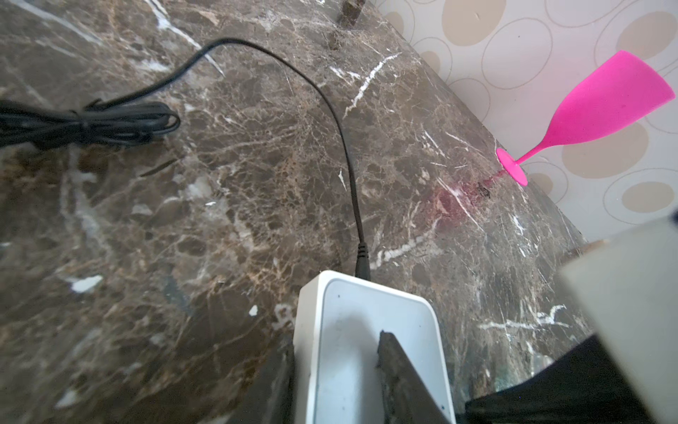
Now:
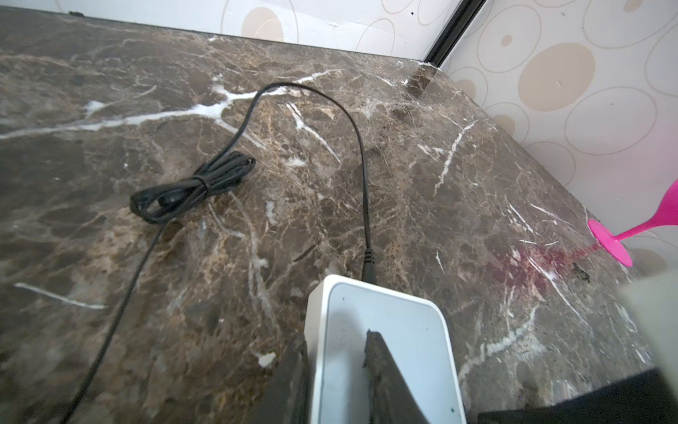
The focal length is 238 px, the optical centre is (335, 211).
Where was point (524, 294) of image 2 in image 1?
[429, 208]
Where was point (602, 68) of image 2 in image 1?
out of view
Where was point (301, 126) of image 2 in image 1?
[166, 26]
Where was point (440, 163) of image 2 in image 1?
[355, 87]
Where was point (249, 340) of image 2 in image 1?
[56, 265]
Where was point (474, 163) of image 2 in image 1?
[393, 91]
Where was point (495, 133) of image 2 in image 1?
[419, 66]
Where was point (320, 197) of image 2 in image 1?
[188, 108]
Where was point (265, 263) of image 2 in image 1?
[91, 177]
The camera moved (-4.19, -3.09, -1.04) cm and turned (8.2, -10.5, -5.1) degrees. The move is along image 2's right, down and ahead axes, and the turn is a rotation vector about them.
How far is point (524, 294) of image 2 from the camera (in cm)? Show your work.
Match in image 1: (429, 208)
Lens distortion: small
With the camera's turn undone = (429, 208) rotated by (-8.2, 10.5, 5.1) degrees = (484, 255)
Parallax in x = 484 - 524 = -40 px
Pixels from centre = 484 - 335 = 149 px
Depth = (focal length · move right - pixels from centre · move ahead) / parallax = (238 · (-4.19) - 149 · (-1.04)) / (-40) = (-997.22 - (-154.96)) / (-40) = -842.26 / (-40) = 21.1 cm
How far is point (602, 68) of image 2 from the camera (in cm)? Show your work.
Match in image 1: out of view, so can't triangulate
Estimated depth ≈ 39.5 cm
